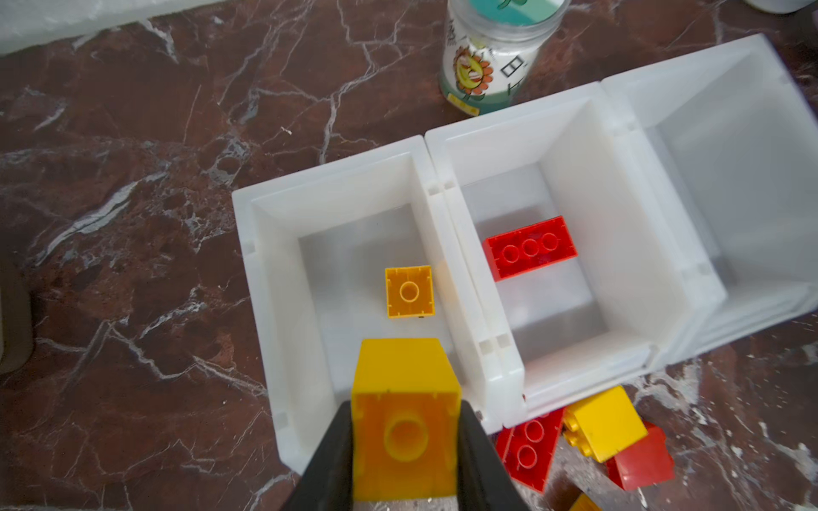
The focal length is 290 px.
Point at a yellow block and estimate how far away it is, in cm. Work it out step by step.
Pixel: (410, 297)
Edges: (386, 293), (432, 290)
Size in the image = √((432 − 386)² + (293 − 290)²) = 46 px
Actual size ≈ 3.2 cm
Distance from the camera = focal length × actual size ÷ size in the image = 290 × 3.2 ÷ 46 = 20.2 cm
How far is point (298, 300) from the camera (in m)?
0.202
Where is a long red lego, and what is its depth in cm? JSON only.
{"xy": [538, 245], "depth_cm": 21.8}
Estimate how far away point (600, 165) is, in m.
0.191
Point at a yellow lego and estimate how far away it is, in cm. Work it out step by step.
Pixel: (404, 387)
Edges: (352, 420), (458, 419)
Size in the image = √((458 − 352)² + (420 − 419)²) = 106 px
Actual size ≈ 2.9 cm
Distance from the camera = focal length × actual size ÷ size in the image = 290 × 2.9 ÷ 106 = 7.9 cm
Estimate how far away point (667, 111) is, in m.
0.244
